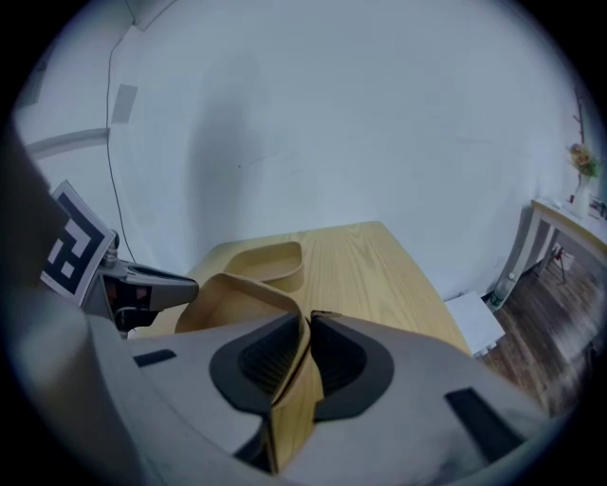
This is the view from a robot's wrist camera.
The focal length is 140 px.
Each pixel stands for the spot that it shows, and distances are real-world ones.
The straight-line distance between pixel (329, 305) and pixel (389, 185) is 357mm.
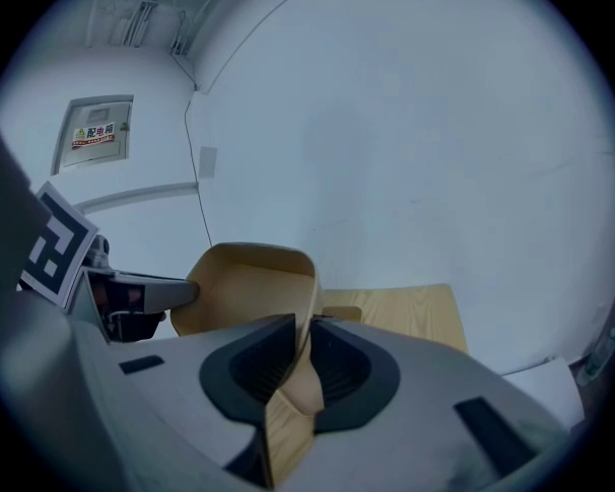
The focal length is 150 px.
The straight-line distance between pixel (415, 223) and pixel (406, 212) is 38mm.
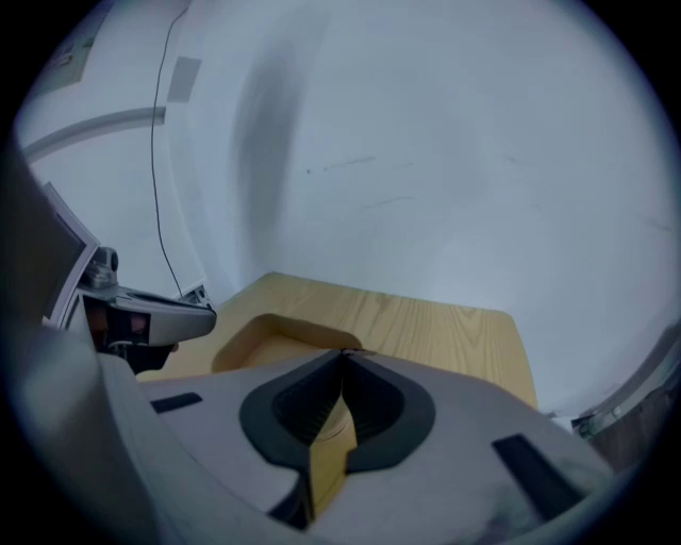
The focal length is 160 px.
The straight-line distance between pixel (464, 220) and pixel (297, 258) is 349mm.
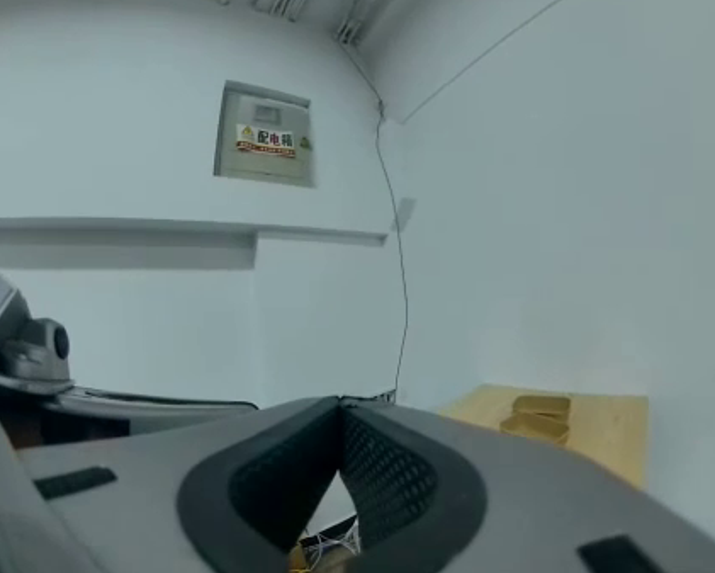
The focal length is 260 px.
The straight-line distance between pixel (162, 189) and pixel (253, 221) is 368mm.
